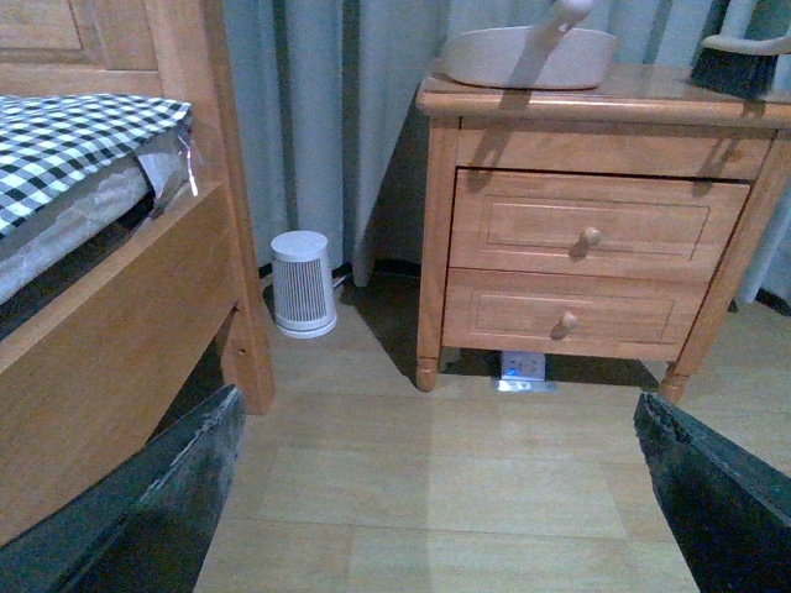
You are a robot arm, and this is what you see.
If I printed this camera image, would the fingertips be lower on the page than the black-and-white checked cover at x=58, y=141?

yes

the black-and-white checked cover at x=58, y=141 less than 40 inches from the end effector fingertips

yes

